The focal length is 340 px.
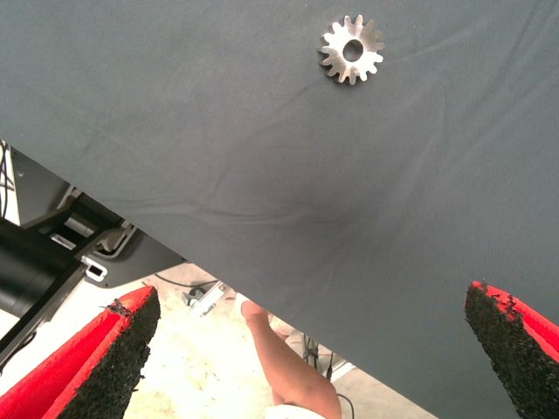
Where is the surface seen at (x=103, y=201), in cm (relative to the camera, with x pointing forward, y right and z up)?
(32.8, -17.9, 0.3)

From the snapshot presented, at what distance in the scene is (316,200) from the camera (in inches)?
13.30

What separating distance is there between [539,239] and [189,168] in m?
0.379

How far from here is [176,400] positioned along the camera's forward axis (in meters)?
1.572

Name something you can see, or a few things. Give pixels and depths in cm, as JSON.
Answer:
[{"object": "lone gear", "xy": [353, 50], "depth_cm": 27.0}]

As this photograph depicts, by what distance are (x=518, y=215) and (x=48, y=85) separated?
0.466 m

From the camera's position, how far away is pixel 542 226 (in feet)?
1.169

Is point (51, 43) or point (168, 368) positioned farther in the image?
point (168, 368)

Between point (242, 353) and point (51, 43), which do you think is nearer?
point (51, 43)

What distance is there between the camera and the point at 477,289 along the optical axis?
3.56 inches

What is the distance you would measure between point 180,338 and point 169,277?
1.040 feet

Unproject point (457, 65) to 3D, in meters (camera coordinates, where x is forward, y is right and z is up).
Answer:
(0.289, 0.150, 0.122)

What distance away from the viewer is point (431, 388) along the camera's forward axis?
0.456 metres

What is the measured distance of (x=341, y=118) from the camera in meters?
0.306

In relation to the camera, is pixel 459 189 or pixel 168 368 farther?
pixel 168 368

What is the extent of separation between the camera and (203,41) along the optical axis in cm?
27.5

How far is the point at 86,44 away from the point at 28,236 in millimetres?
407

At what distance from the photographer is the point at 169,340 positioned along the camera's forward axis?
1.431 metres
